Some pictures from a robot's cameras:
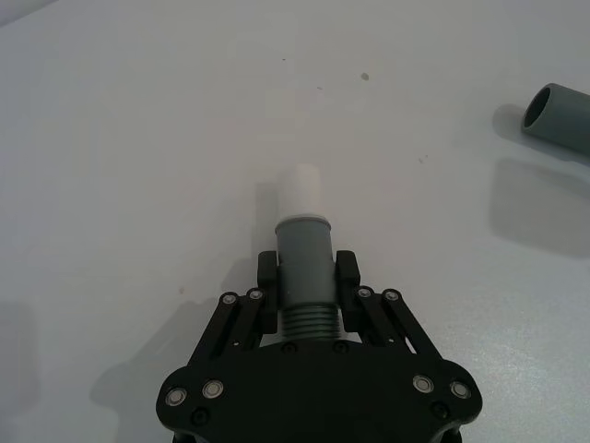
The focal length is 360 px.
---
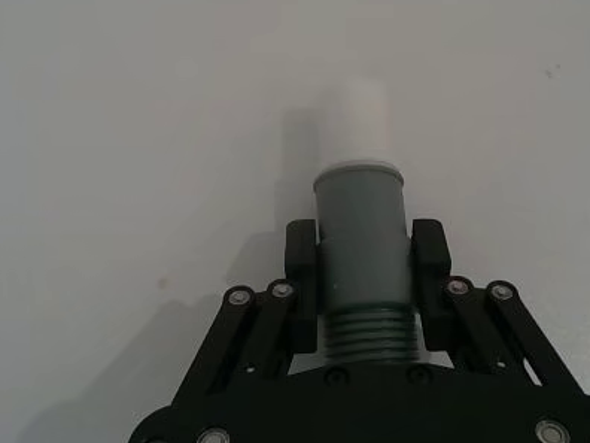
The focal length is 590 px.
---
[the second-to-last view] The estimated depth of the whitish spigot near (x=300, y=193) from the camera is 17cm.
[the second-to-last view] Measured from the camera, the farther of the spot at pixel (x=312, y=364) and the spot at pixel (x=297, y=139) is the spot at pixel (x=297, y=139).
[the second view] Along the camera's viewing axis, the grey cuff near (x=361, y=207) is 16cm out.
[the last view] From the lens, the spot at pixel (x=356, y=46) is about 18cm away.
